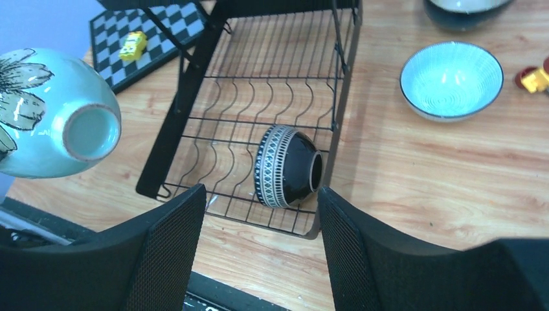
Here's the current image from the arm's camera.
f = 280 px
(1) Would a 4 centimetres slot accommodate the dark patterned bowl located at (285,166) widthwise? Yes or no?
Solution: no
(2) What distance separates the pale teal flower-painted bowl located at (54,123) from the light blue bowl located at (452,79)? (in centimeters) Roughly is fine. Spell it out.
Solution: forty-five centimetres
